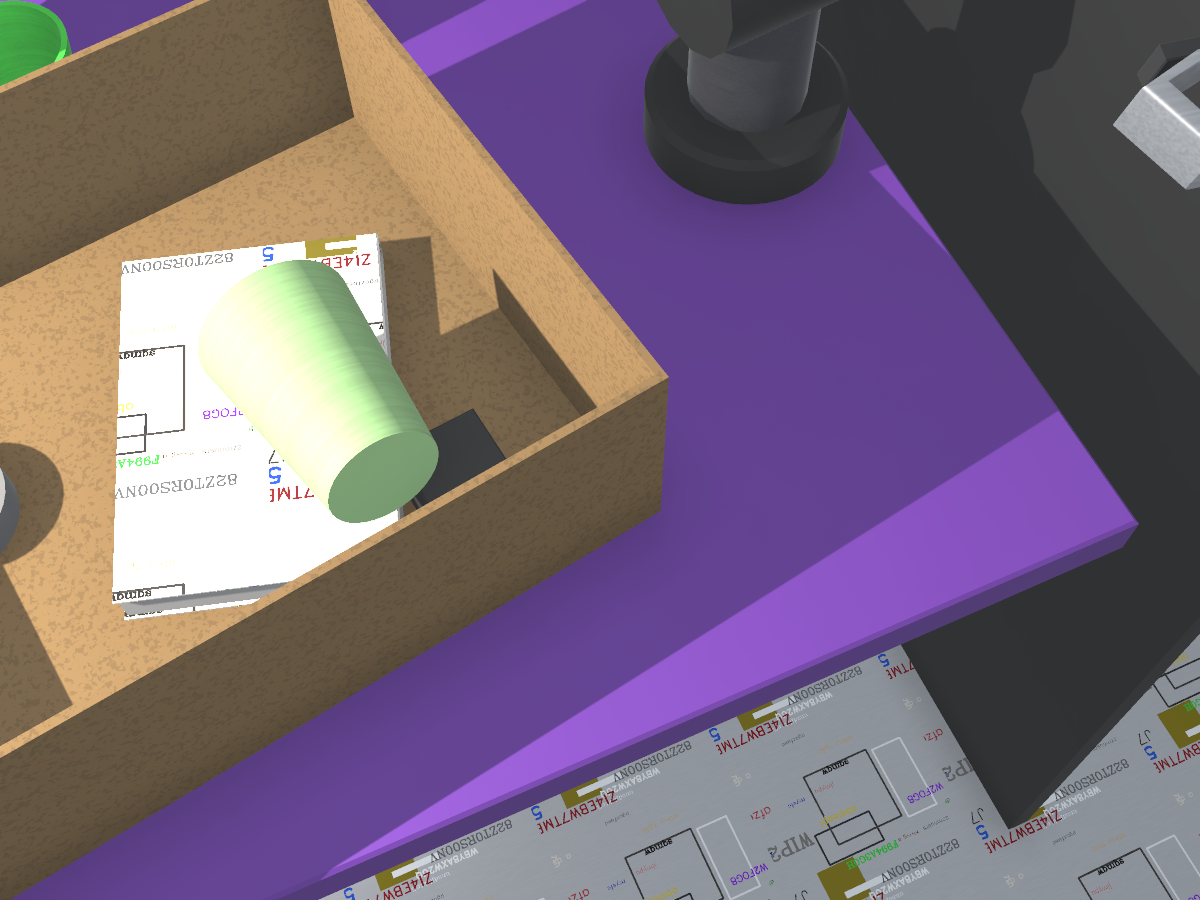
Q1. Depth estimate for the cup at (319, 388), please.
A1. The camera is separated from the cup at (319, 388) by 61.8 cm.

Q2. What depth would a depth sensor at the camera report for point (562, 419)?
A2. In camera coordinates, point (562, 419) has a depth of 72.0 cm.

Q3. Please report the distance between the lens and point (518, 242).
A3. Along the camera's viewing axis, point (518, 242) is 66.6 cm out.

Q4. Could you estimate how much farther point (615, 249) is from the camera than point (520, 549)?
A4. Point (615, 249) is more remote from the camera than point (520, 549) by 13.5 cm.

